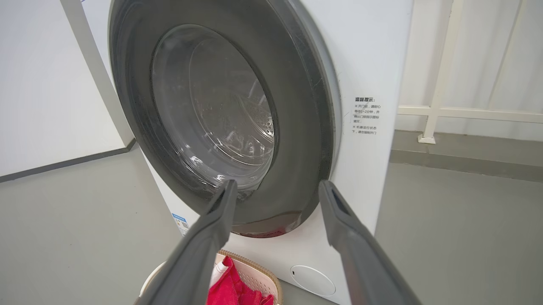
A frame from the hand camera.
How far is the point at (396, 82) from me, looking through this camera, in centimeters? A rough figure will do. Roughly 22 centimeters from the viewpoint.
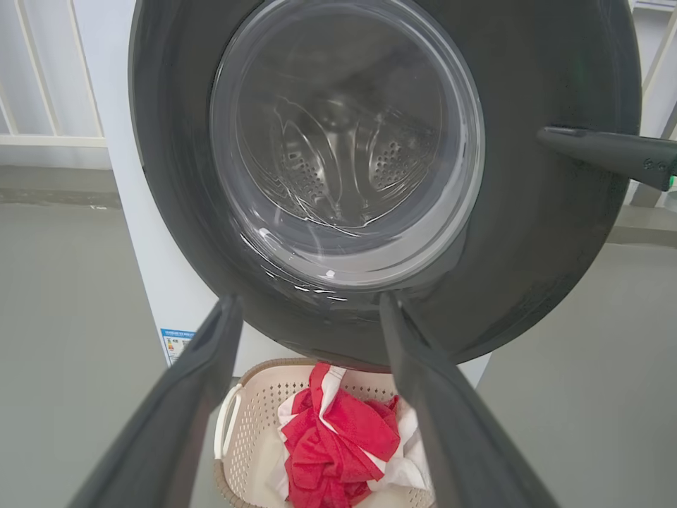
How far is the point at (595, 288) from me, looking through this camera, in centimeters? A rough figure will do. Roughly 105 centimeters from the viewpoint.
